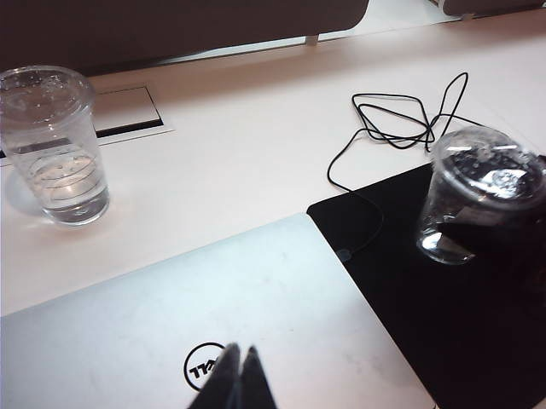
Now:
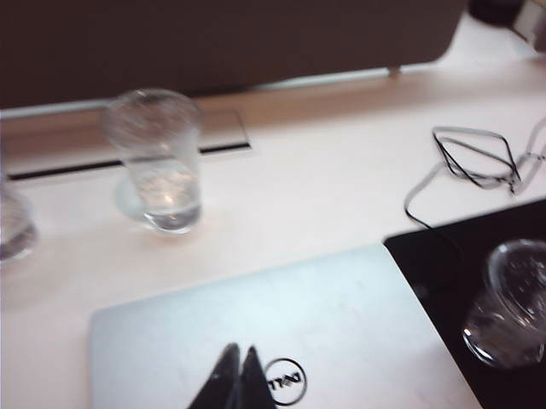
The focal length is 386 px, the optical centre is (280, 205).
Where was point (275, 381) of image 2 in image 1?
[198, 367]
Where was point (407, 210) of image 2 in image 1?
[329, 177]
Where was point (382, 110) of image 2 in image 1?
[301, 78]
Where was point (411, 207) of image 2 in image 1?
[333, 173]
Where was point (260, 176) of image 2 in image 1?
[176, 155]
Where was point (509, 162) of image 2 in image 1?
[424, 122]
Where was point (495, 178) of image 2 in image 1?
[411, 139]
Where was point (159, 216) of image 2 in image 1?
[57, 209]
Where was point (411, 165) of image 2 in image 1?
[332, 132]
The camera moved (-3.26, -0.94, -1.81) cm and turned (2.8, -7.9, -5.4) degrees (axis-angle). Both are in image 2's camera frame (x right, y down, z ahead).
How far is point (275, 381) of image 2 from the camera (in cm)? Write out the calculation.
Match in image 1: (198, 367)
Lens distortion: small
Without the rotation = (198, 367) rotated by (-2.8, 7.9, 5.4) degrees = (236, 380)
Parallax in x = 236 - 275 = -39 px
Pixels from centre = 236 - 280 = -44 px
Depth = (focal length * move right - pixels from centre * move ahead) / parallax = (386 * (-3.26) - (-44) * (-1.81)) / (-39) = (-1258.36 - 79.64) / (-39) = -1338 / (-39) = 34.3 cm
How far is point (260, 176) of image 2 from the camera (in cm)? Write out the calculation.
Match in image 1: (176, 155)
Lens distortion: small
Without the rotation = (176, 155) rotated by (-2.8, 7.9, 5.4) degrees = (236, 168)
Parallax in x = 236 - 260 = -24 px
Pixels from centre = 236 - 280 = -44 px
Depth = (focal length * move right - pixels from centre * move ahead) / parallax = (386 * (-3.26) - (-44) * (-1.81)) / (-24) = (-1258.36 - 79.64) / (-24) = -1338 / (-24) = 55.8 cm
